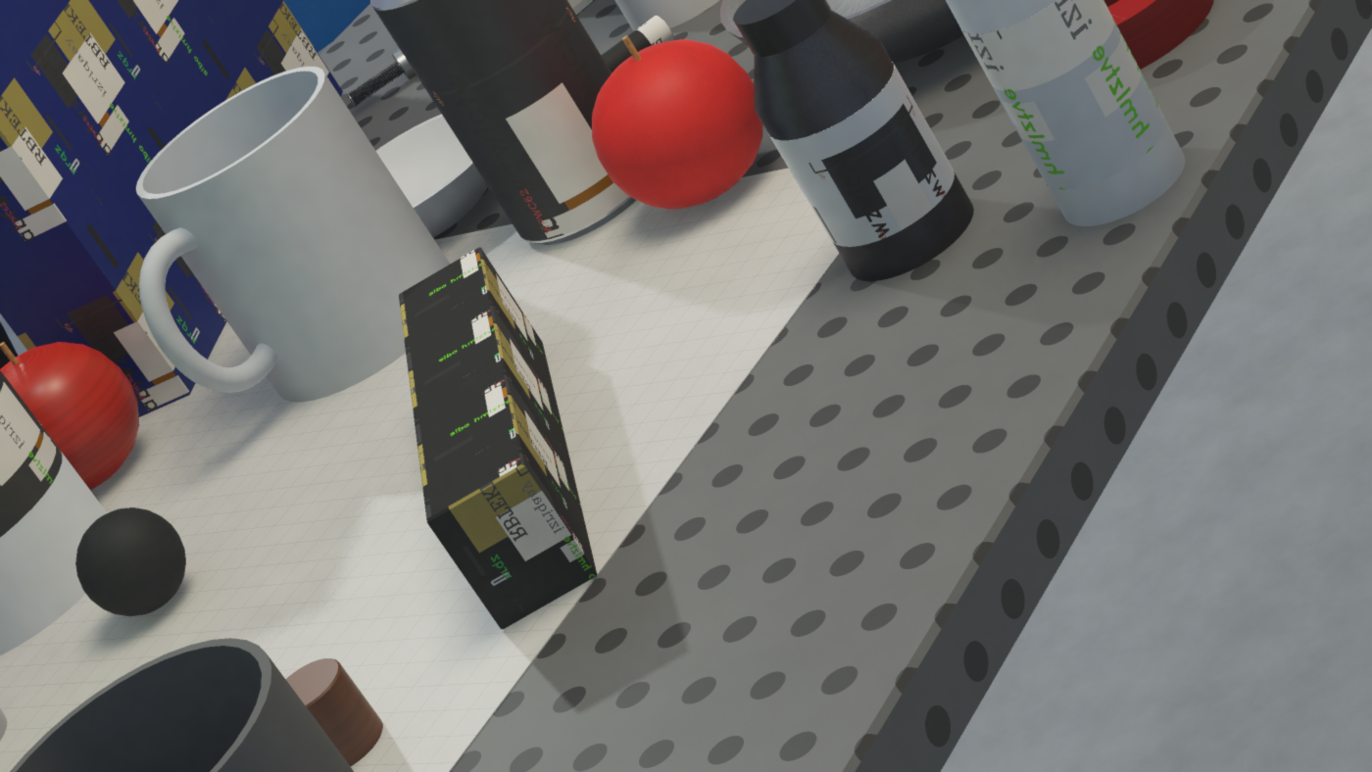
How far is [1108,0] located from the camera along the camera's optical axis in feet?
3.571

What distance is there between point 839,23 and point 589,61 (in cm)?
20.4

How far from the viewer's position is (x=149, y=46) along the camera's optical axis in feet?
4.437

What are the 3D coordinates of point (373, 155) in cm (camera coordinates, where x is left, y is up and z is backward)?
(12.4, 9.1, -118.6)

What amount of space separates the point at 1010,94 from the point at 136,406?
0.447m

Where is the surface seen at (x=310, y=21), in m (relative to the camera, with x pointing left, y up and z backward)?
(0.505, 0.491, -4.026)

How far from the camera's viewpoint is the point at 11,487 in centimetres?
113.1

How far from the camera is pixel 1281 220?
2.282 meters

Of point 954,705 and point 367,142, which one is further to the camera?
point 367,142

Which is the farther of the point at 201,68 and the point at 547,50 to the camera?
the point at 201,68

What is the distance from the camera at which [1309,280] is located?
218.7cm

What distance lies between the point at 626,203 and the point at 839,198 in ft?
0.653

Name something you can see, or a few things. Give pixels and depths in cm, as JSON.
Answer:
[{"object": "bolt", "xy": [382, 78], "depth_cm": 147.3}, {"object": "box", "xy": [492, 442], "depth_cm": 95.1}]

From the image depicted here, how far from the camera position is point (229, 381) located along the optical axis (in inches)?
46.06

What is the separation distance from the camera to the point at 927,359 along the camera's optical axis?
95.1cm

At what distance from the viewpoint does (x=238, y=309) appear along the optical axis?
117.8 cm

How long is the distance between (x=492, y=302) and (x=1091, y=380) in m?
0.250

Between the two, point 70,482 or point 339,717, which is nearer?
point 339,717
